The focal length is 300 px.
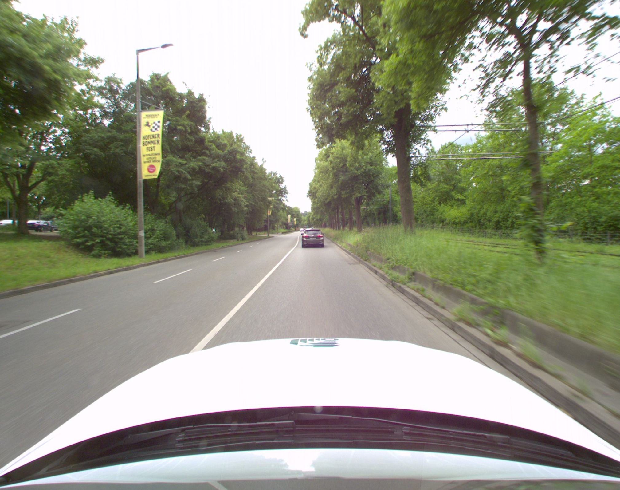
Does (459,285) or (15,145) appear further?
(15,145)

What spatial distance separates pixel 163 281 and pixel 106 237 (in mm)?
8811

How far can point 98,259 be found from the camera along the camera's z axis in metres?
15.2

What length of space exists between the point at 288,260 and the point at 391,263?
6.20 metres

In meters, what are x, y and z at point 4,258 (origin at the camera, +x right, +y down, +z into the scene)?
(-11.71, 0.47, 11.46)

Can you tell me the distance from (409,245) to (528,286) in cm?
538

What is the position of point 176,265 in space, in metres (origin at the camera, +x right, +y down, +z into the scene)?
(-6.35, 0.91, 14.21)

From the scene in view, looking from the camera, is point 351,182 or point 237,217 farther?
point 237,217

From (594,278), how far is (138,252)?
62.3ft

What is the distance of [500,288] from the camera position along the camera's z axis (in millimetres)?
4635

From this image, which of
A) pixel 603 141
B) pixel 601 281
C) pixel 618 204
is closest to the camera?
pixel 601 281

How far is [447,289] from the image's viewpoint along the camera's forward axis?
18.5 ft

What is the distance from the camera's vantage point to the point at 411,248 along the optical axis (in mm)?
9532

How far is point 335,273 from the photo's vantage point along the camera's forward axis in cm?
1003

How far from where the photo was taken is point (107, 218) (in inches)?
622

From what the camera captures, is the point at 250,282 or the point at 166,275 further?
the point at 166,275

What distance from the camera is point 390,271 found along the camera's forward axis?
339 inches

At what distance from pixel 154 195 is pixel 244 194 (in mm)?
10322

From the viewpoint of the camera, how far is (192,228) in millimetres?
26016

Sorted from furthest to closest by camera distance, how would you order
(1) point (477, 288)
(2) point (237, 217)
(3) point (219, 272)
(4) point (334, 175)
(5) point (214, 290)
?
(2) point (237, 217), (4) point (334, 175), (3) point (219, 272), (5) point (214, 290), (1) point (477, 288)

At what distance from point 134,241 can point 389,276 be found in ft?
47.3

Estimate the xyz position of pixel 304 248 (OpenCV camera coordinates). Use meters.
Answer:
(-0.48, 0.22, 23.02)

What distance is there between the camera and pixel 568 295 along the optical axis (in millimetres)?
3537
